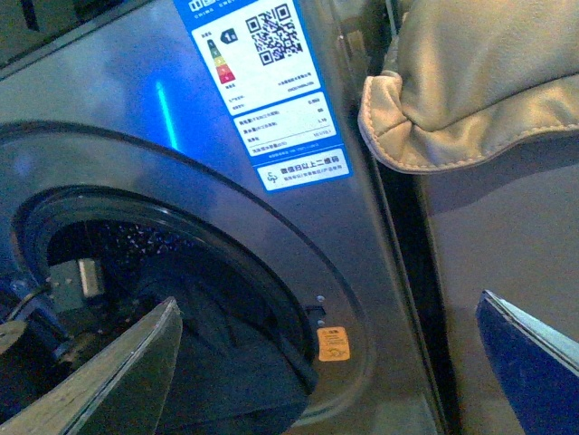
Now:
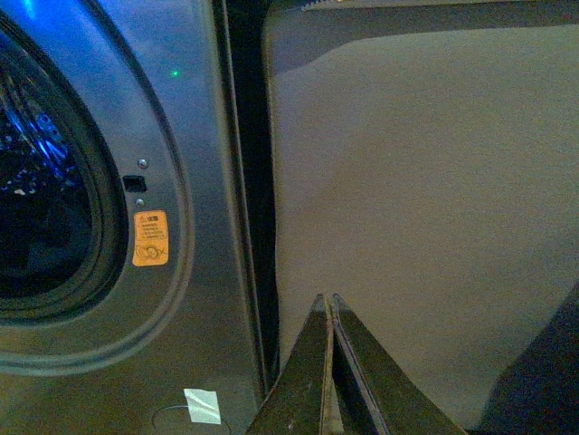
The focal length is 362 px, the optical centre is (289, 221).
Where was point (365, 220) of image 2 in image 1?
[548, 312]
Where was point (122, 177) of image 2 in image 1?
[304, 308]
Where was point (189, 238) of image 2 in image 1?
[368, 343]
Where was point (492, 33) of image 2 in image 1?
out of view
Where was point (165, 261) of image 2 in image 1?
[347, 358]
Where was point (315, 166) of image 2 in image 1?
[483, 275]
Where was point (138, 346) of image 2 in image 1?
[332, 413]
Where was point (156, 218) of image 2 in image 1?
[336, 331]
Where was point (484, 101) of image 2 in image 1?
out of view
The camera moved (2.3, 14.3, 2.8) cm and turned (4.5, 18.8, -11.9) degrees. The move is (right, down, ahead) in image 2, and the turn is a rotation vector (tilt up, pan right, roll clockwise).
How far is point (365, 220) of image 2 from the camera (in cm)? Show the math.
In image 1: (548, 312)
Lens distortion: small
With the camera's turn undone = (548, 312) rotated by (-4.5, -18.8, 11.9) degrees = (380, 361)
Parallax in y = 361 − 220 = 141 px
Pixels from centre = 361 − 221 = 140 px
Depth = (focal length × move down − pixels from centre × move ahead) ÷ parallax = (362 × 14.3 − 140 × 2.8) ÷ 141 = (5176.6 − 392) ÷ 141 = 4784.6 ÷ 141 = 33.9 cm
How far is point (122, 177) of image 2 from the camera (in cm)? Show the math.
In image 1: (304, 308)
Lens distortion: small
With the camera's turn undone = (304, 308) rotated by (-4.5, -18.8, 11.9) degrees = (159, 332)
Parallax in y = 332 − 177 = 155 px
Pixels from centre = 332 − 221 = 111 px
Depth = (focal length × move down − pixels from centre × move ahead) ÷ parallax = (362 × 14.3 − 111 × 2.8) ÷ 155 = (5176.6 − 310.8) ÷ 155 = 4865.8 ÷ 155 = 31.4 cm
